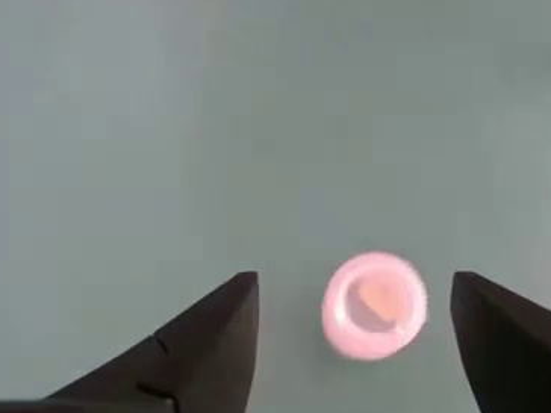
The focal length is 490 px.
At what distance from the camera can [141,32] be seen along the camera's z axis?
26.3 cm

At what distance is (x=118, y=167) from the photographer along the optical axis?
9.40 inches

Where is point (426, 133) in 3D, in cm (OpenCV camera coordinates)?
(7.2, -3.5, 23.1)

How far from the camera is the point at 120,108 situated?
25.0cm

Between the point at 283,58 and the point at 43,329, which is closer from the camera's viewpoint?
the point at 43,329

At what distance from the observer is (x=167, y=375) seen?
6.4 centimetres

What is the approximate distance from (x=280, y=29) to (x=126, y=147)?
0.098 metres

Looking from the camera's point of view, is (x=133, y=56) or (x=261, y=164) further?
(x=133, y=56)

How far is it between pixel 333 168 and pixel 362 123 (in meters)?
0.028

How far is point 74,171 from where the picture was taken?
0.787 ft

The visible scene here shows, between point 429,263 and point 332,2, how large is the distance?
0.147m

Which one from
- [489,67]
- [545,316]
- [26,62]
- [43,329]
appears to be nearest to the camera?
[545,316]

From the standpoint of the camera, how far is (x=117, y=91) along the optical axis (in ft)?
0.829

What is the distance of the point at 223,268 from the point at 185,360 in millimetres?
151

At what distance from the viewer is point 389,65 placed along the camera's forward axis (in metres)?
0.245

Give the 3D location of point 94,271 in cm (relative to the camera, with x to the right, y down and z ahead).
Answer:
(-7.8, 2.9, 22.3)

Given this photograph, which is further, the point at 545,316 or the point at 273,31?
the point at 273,31

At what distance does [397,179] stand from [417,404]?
98 millimetres

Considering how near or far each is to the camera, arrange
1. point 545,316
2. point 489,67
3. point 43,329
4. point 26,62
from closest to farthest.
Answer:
point 545,316 < point 43,329 < point 489,67 < point 26,62

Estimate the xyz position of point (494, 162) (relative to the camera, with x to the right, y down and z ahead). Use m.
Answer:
(0.102, -0.021, 0.223)

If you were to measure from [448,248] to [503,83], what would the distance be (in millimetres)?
91

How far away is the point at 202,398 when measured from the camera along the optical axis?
0.067m

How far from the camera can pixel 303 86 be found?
0.804 ft
